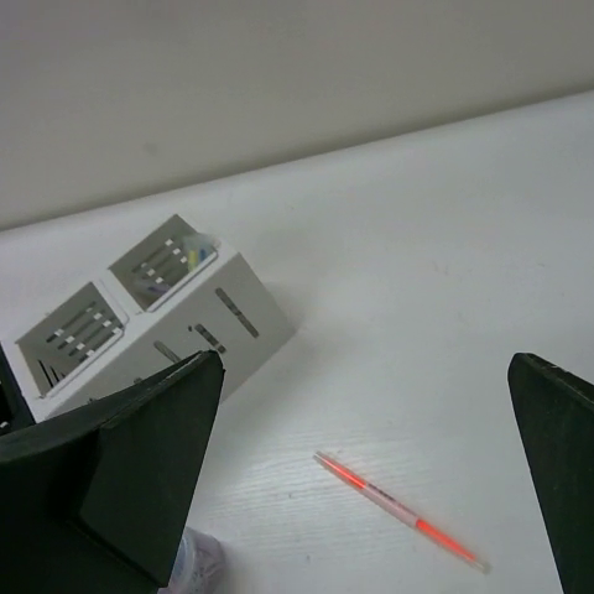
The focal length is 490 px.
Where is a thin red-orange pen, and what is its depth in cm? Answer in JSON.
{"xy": [370, 491], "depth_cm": 37.2}
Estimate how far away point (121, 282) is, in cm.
40.2
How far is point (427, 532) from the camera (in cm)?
34.7
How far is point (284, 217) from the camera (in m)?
0.587
